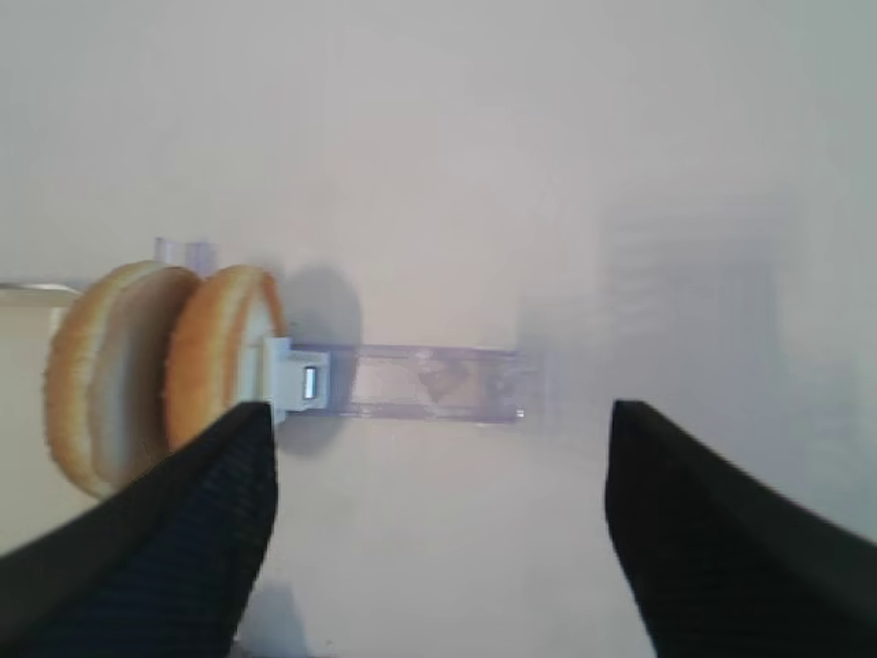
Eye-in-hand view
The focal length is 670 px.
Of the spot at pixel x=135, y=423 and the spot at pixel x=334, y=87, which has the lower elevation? spot at pixel x=334, y=87
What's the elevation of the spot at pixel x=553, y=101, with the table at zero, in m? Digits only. 0.000
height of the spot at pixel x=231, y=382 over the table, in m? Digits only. 0.091
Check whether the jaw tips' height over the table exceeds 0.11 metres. yes
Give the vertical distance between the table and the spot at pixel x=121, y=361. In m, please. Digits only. 0.096
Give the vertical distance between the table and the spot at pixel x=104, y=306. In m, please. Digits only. 0.100
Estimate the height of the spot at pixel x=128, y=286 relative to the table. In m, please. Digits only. 0.090
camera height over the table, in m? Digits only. 0.312
